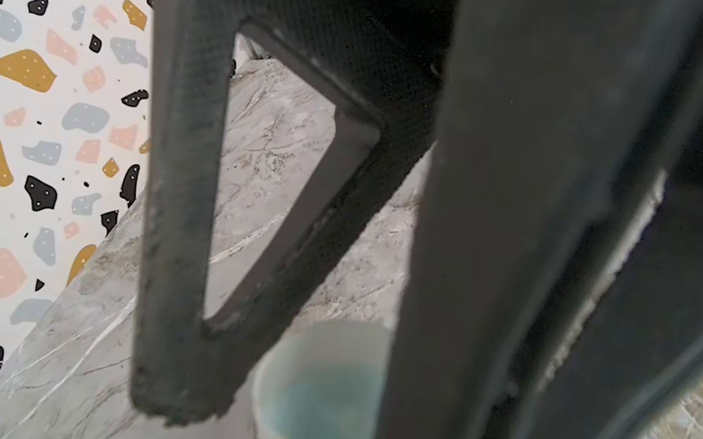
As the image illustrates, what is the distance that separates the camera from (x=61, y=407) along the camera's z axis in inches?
19.73

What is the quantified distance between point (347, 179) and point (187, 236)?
1.36 inches

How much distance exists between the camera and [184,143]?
0.265ft

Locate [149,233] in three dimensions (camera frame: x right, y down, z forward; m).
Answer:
(-0.030, 0.002, 0.081)

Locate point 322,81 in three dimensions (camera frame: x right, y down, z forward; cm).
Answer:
(-0.5, -2.4, 9.9)

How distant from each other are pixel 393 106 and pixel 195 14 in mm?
45

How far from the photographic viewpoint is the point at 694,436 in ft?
1.065

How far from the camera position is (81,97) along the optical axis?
0.643 m

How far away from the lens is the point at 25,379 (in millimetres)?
539

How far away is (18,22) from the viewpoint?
0.570 metres

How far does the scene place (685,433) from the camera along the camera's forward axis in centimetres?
32.8

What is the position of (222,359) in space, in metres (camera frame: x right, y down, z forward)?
(-0.021, 0.021, 0.093)

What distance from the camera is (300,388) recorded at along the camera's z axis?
2.79 inches

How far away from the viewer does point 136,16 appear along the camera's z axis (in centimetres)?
70.0
